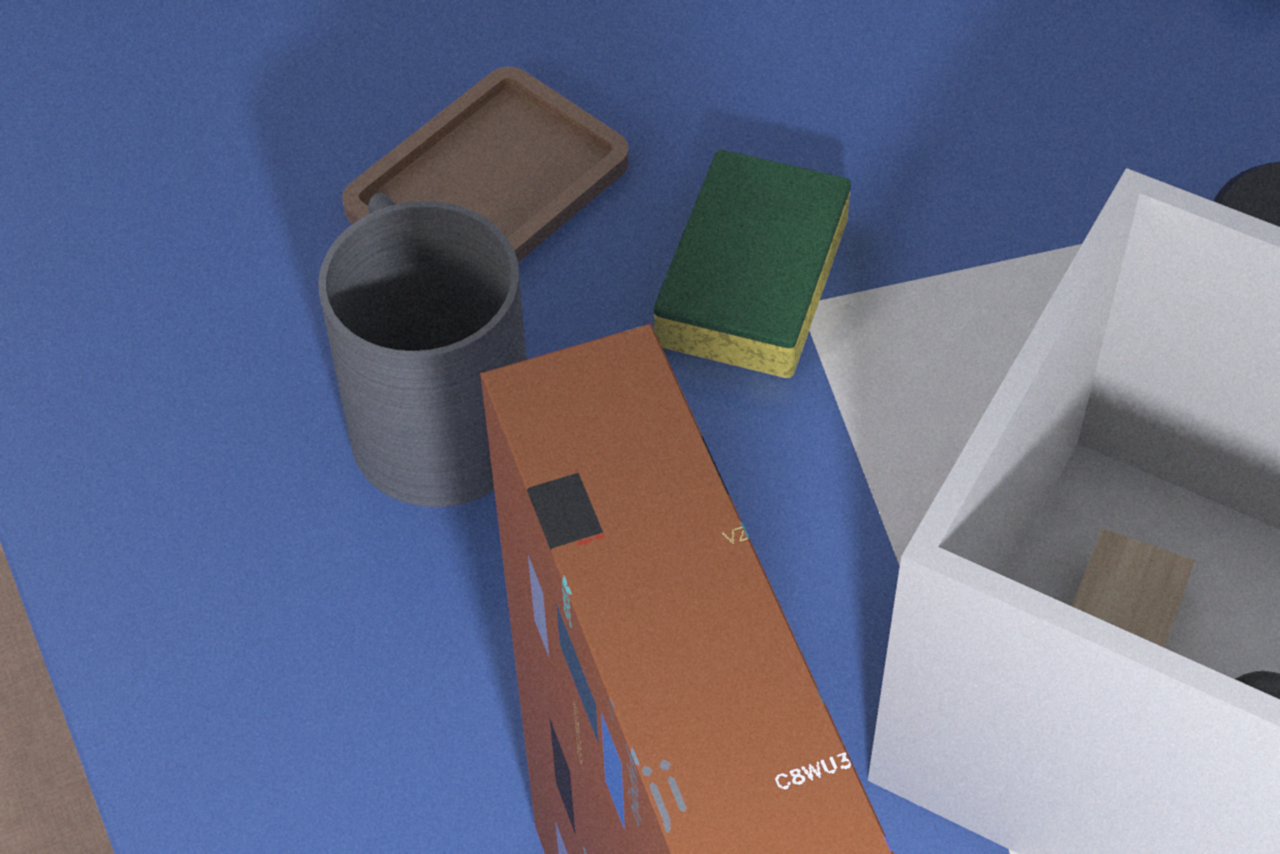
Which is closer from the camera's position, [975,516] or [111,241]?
[975,516]

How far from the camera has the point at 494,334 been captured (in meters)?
0.916

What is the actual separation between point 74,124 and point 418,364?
31.7 cm

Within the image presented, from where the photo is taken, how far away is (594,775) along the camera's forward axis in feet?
2.206

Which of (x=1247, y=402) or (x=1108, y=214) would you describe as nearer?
(x=1108, y=214)

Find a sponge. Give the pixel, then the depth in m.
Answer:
(752, 263), 1.032 m

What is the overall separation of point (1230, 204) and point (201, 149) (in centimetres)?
49.2

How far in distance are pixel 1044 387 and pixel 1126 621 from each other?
0.131 meters

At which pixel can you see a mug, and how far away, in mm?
(421,305), 1003 mm

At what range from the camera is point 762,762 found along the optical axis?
58.3 cm

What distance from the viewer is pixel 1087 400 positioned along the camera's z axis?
97.5 centimetres

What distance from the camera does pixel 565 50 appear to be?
3.778 feet

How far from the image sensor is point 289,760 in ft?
3.029

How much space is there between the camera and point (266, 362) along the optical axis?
40.95 inches

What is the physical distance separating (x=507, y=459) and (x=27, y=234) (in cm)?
51.2

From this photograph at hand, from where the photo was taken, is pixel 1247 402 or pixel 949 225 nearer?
pixel 1247 402

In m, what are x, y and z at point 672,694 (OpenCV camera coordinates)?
(0.008, 0.070, 0.594)

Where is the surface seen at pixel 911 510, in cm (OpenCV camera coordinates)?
(11.8, 3.6, 98.8)

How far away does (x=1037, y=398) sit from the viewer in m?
0.844
